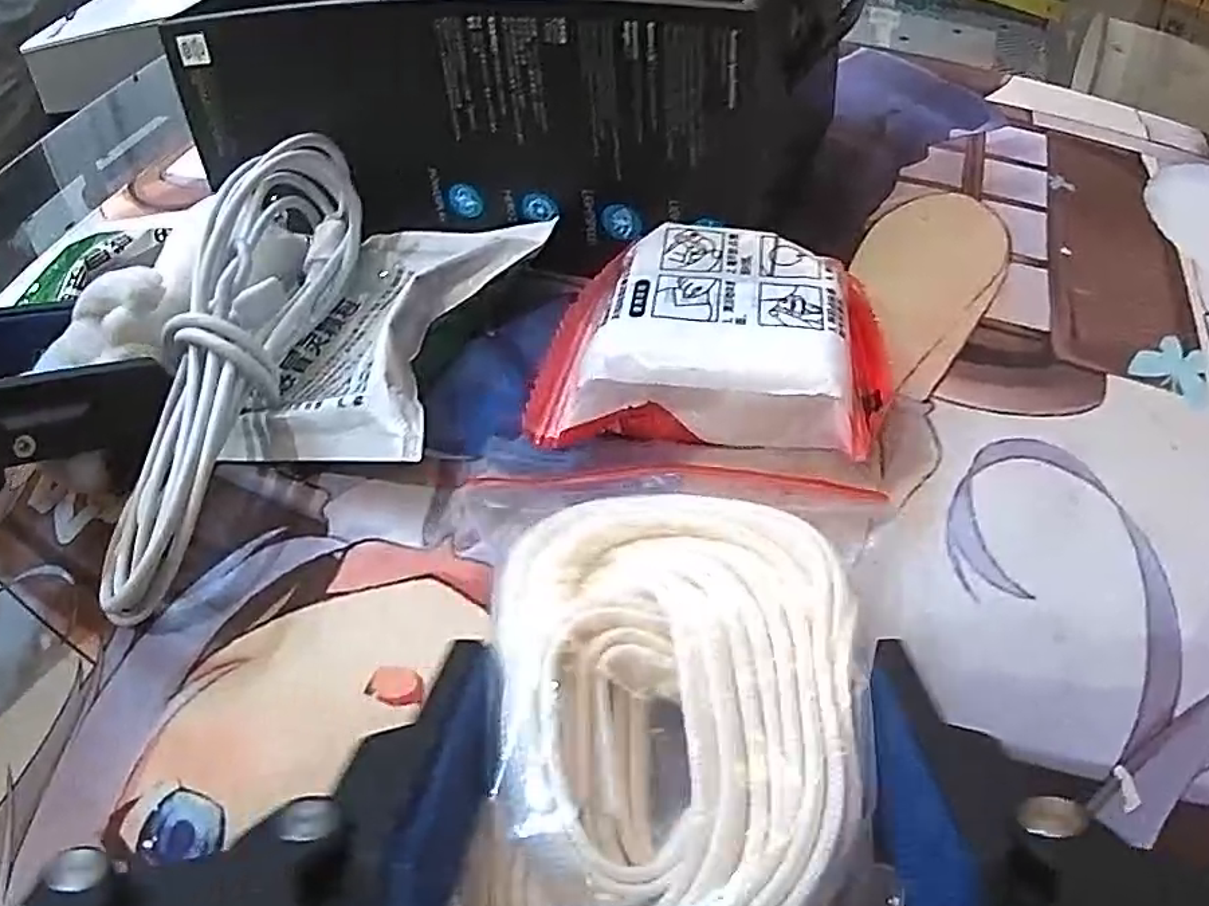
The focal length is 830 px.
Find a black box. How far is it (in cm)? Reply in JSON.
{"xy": [505, 82], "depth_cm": 16.5}
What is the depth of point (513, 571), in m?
0.127
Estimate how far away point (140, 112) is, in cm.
34.4
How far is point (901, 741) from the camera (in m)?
0.096
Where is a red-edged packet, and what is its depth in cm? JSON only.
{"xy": [719, 337], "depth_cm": 15.2}
